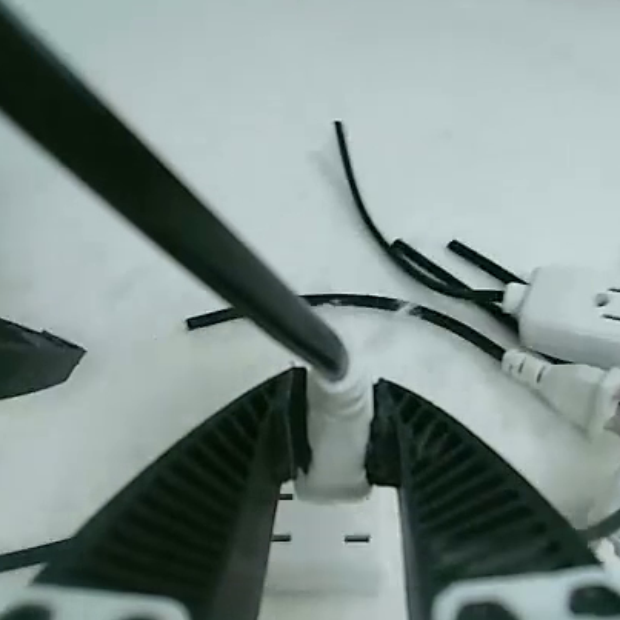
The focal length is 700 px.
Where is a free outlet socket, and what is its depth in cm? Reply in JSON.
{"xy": [600, 314], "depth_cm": 23.1}
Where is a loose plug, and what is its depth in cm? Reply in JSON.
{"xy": [573, 388], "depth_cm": 22.5}
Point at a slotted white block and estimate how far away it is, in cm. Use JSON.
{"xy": [325, 550], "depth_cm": 21.4}
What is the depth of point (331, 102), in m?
0.365
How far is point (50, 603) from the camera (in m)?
0.072
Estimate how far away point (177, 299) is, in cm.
28.7
